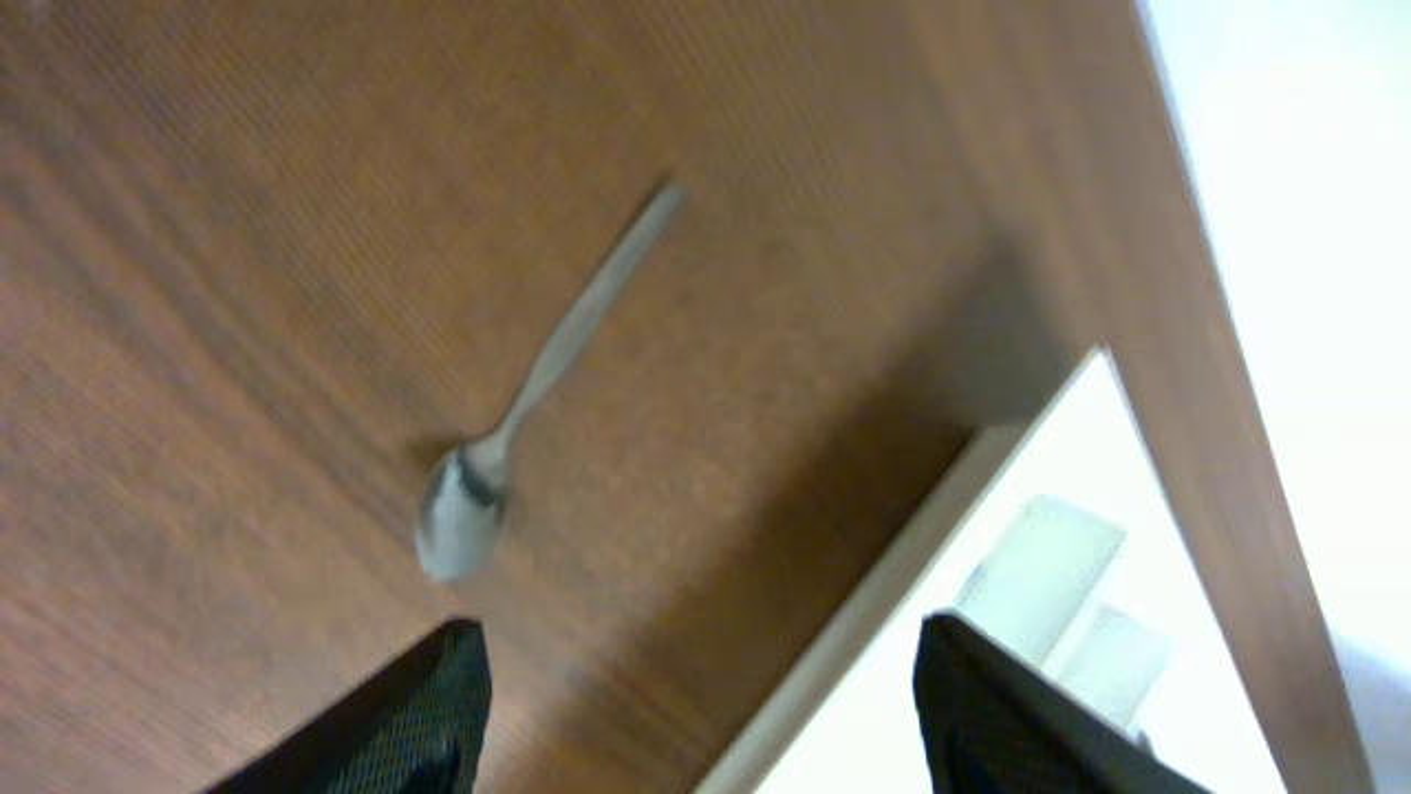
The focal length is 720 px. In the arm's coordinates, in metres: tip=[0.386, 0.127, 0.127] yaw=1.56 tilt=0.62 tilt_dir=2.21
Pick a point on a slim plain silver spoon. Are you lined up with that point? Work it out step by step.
Slim plain silver spoon: at (464, 503)
Going straight down, the gripper lands at: (475, 470)
Offset right in the picture ≈ -0.003 m
Offset up in the picture ≈ -0.010 m
Picture right, in the arm's axes = (cos(yaw), sin(yaw)) = (cos(1.56), sin(1.56)) = (0.011, 1.000)
Picture up, in the arm's axes = (-sin(yaw), cos(yaw)) = (-1.000, 0.011)
Move = offset right × picture right + offset up × picture up = -0.003 × (0.011, 1.000) + (-0.010) × (-1.000, 0.011) = (0.010, -0.003) m
Target = tip + move = (0.386, 0.127) + (0.010, -0.003) = (0.396, 0.124) m
Length of the move = √(0.010² + (-0.003)²) = 0.010 m
Lined up (within 0.02 m)? 0.010 < 0.02, so yes
